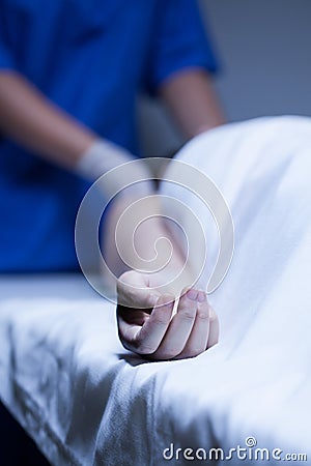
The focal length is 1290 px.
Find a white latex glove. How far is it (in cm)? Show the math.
Position in the image: (119, 176)
Endpoints: (82, 154), (153, 188)
Size in pixels = sqrt((153 - 82)**2 + (188 - 154)**2) = 79 px
Physical size ~ 14.0 cm
Depth = focal length * physical size / size in pixels = 1290 * 14.0 / 79 = 228.6 cm
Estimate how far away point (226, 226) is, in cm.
163.7
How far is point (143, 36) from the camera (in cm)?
252.2
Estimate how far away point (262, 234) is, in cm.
154.7
